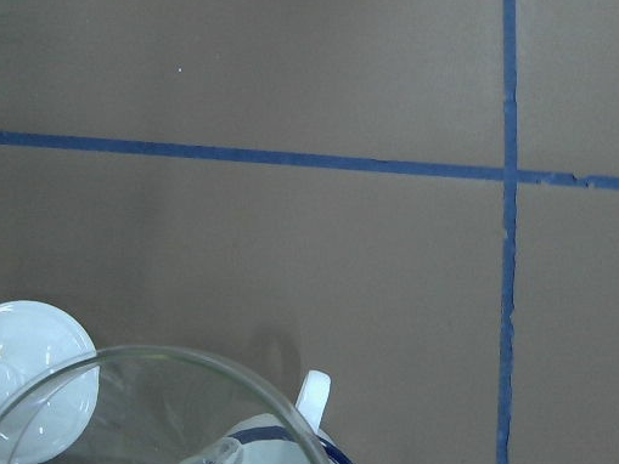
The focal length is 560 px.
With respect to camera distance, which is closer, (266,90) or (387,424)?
(387,424)

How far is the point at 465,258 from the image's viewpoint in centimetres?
41.3

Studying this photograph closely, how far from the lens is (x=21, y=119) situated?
419 mm

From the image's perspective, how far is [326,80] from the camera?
1.420 ft

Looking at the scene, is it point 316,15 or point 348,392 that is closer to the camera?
point 348,392

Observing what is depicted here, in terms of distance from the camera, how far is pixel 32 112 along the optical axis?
1.380 feet

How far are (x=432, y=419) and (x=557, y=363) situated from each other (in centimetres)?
9.9

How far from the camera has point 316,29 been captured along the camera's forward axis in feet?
1.444

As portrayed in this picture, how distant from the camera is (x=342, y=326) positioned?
1.319ft

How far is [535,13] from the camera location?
1.469 ft

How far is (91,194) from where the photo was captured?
41.1 cm

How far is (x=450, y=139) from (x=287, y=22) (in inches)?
6.05

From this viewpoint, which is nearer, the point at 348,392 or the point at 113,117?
the point at 348,392

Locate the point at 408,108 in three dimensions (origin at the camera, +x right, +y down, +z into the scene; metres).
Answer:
(0.074, -0.093, 0.431)

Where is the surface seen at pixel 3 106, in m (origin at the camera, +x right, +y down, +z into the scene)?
(-0.229, -0.094, 0.421)

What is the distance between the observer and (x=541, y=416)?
0.397m

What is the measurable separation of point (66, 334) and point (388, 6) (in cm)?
34.2

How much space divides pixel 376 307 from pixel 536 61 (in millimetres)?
228

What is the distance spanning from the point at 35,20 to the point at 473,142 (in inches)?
13.63

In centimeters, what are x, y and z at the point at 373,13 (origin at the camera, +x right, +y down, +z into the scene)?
(5.0, -16.9, 44.4)

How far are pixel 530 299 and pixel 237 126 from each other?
0.818ft
